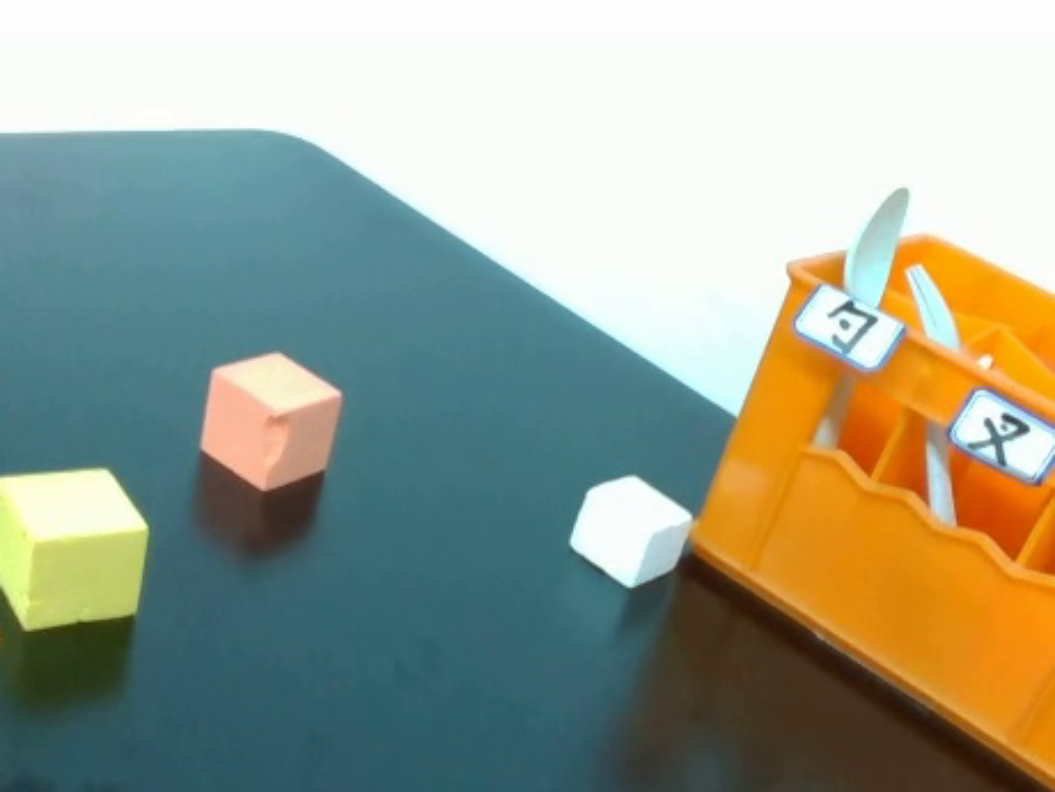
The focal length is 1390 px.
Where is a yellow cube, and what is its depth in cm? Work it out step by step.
Pixel: (69, 538)
Edge pixels: (64, 474), (75, 623)
Size in pixels = √((75 − 64)² + (623 − 474)²) = 149 px
True size ≈ 4.8 cm
Distance = focal length × true size / size in pixels = 1390 × 4.8 / 149 = 44.8 cm
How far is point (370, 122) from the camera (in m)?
0.875
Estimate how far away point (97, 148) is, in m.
0.769
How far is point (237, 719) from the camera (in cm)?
43.5
